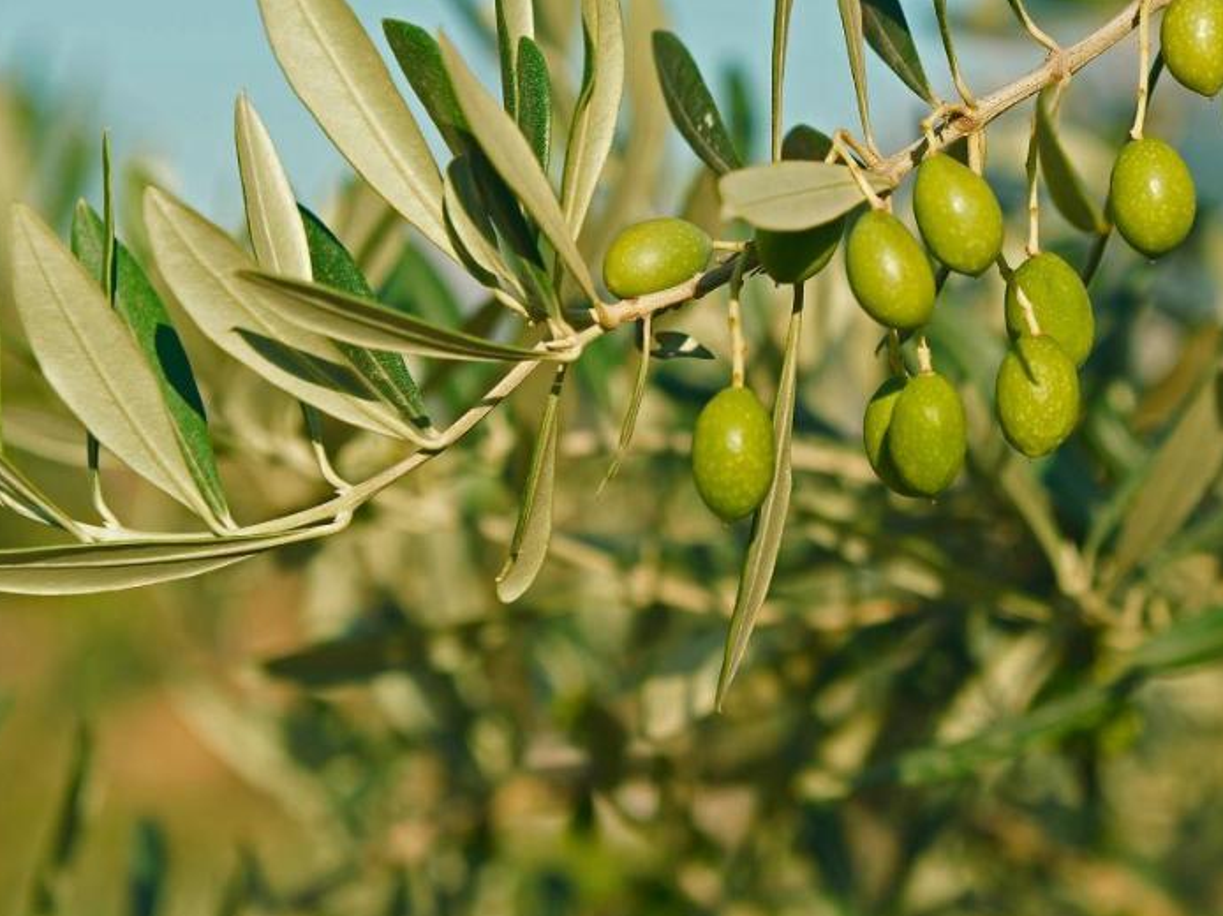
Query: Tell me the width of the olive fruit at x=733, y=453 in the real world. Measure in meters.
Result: Approx. 0.011m.
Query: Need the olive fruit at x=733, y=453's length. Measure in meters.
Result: Approx. 0.019m.
